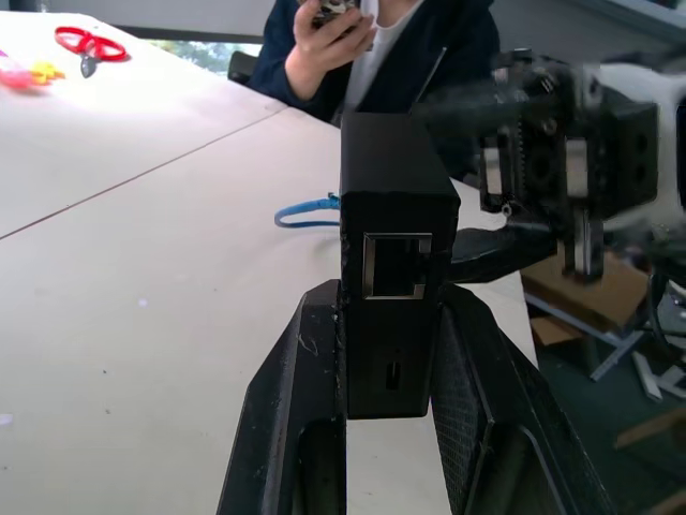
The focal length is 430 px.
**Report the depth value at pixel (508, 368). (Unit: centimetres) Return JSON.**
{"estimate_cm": 6.8}

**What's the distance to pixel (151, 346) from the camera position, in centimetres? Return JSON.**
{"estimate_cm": 24.4}

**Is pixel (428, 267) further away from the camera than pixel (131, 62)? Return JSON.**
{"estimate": false}

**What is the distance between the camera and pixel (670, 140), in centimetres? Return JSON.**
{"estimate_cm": 13.4}

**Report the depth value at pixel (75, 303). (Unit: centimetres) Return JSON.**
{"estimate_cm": 25.1}

